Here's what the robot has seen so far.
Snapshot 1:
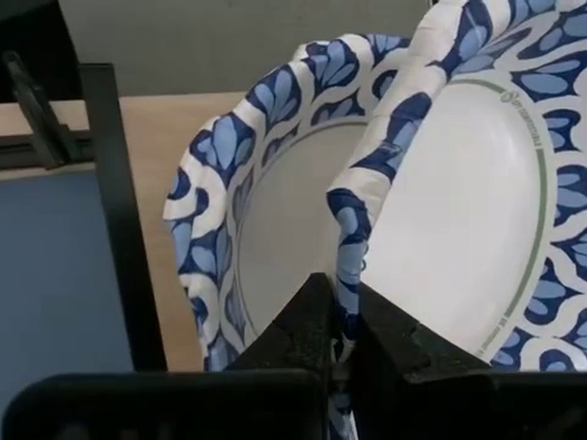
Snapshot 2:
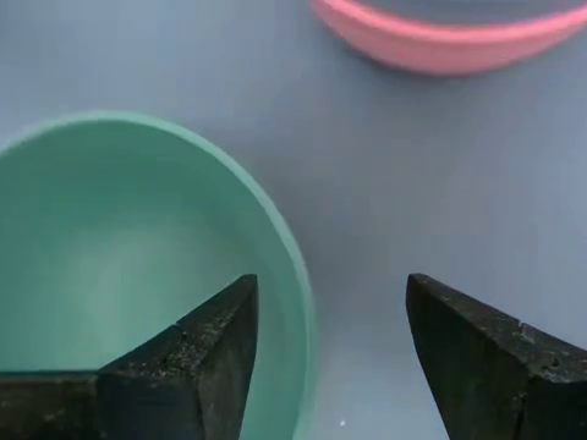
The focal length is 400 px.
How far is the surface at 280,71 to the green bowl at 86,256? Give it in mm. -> 121
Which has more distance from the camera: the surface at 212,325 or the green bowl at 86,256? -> green bowl at 86,256
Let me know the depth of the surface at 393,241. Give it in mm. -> 168
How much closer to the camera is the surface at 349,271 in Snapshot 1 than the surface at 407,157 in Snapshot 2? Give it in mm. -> 90
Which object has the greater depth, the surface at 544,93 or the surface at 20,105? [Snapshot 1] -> surface at 20,105
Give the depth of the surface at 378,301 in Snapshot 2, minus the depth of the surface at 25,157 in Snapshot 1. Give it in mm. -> -97
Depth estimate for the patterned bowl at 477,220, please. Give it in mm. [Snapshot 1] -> 161
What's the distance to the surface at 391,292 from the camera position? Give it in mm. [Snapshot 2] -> 165
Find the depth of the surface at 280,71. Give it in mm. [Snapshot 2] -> 183
